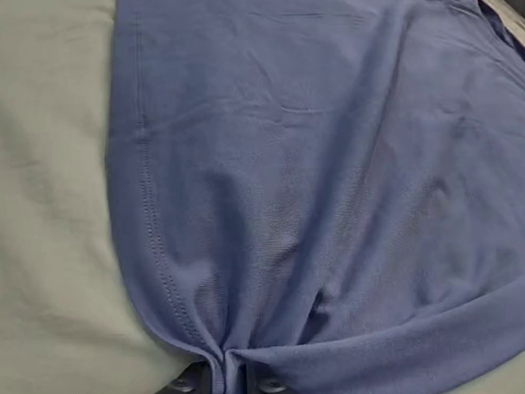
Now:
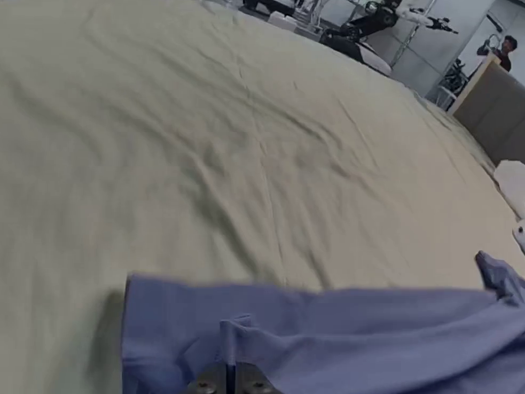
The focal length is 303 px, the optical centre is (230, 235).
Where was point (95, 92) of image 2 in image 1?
[48, 20]
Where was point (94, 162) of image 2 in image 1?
[46, 77]
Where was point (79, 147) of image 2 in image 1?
[31, 71]
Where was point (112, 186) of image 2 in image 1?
[66, 90]
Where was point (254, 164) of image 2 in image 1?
[240, 24]
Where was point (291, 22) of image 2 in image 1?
out of view
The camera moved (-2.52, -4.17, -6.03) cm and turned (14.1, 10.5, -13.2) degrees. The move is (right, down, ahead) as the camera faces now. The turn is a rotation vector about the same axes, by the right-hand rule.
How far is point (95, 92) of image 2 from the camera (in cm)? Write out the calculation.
Same point in image 1: (48, 20)
Lens distortion: too large to triangulate
Estimated depth ≈ 30.0 cm
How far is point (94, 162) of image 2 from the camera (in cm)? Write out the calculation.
Same point in image 1: (46, 77)
Lens distortion: too large to triangulate
Estimated depth ≈ 23.7 cm
